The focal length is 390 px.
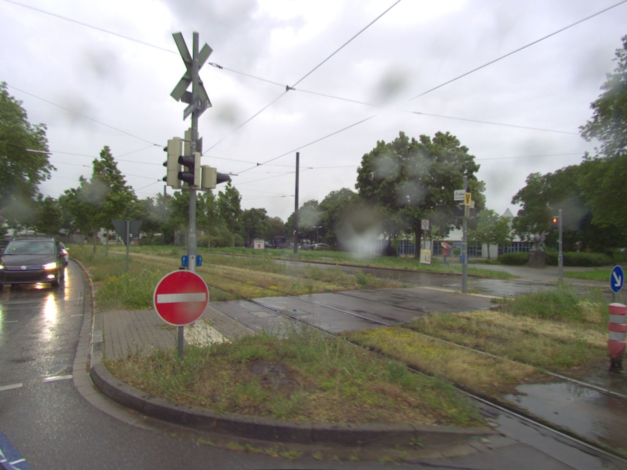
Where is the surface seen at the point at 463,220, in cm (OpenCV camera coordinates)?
(1357, -126, 3629)

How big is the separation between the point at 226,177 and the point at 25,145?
121ft

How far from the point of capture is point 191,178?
677 cm

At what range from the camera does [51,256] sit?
12750mm

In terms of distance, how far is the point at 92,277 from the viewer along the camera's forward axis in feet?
50.9

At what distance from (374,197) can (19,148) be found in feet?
111

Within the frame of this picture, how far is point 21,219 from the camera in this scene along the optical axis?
52430 mm

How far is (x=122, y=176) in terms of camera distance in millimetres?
22843

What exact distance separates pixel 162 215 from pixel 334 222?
36.2 meters

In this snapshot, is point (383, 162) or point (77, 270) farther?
point (383, 162)

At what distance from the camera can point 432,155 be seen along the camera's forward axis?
36186mm

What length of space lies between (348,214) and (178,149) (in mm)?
50485

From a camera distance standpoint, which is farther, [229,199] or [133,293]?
[229,199]

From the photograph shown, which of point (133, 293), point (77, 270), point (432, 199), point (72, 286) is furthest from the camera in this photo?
point (432, 199)

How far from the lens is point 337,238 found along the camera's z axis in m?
65.6

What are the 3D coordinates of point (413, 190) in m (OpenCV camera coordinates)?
(9.14, -3.92, 36.30)

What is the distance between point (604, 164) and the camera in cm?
3308

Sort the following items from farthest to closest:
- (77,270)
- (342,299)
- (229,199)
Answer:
(229,199) → (77,270) → (342,299)

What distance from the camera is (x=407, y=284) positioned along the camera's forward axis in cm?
1432

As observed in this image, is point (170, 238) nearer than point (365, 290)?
No

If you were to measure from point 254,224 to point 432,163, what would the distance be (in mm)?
48598

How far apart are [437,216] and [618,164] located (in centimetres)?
1296

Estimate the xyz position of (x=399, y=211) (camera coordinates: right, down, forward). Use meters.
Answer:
(8.50, -2.24, 39.27)
